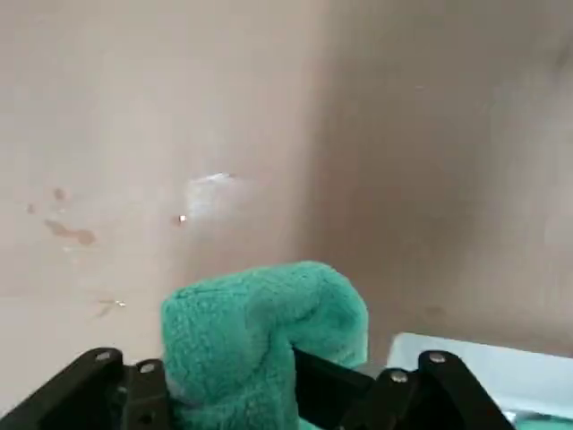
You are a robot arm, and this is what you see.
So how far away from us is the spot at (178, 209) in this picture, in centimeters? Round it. Depth: 37 centimeters.
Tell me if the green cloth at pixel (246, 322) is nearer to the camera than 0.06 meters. no
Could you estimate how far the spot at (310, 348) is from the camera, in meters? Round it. Close to 0.12 meters.
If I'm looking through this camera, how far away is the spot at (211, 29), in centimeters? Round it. Looks like 30 centimeters.
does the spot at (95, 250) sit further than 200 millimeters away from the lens yes
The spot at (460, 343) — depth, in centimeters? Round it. About 40 centimeters.
